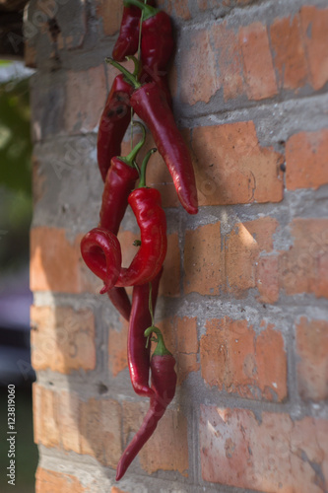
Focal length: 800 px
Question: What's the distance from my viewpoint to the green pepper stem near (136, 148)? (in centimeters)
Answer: 66.6

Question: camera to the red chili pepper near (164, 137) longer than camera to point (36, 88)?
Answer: Nope

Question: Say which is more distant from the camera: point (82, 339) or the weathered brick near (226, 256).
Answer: point (82, 339)

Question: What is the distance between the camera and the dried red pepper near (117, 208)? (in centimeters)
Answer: 67.7

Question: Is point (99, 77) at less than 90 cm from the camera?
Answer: Yep

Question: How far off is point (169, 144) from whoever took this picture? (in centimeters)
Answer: 64.2

